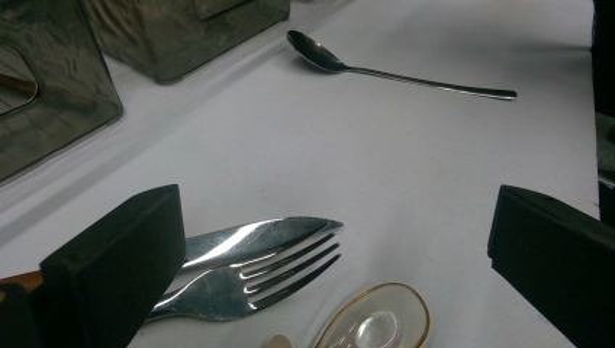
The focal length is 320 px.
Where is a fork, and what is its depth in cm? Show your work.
Location: (216, 299)
Opposite edges: (236, 264), (251, 313)
Apparent size = √((251 − 236)² + (313 − 264)²) = 51 px
Real size ≈ 2.1 cm
Distance = focal length × real size / apparent size = 320 × 2.1 / 51 = 13.2 cm
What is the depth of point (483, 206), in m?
0.174
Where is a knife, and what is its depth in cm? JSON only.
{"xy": [261, 238], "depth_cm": 14.5}
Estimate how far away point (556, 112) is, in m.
0.241
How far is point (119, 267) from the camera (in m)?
0.061
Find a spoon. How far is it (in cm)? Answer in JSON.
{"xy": [316, 54], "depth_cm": 23.5}
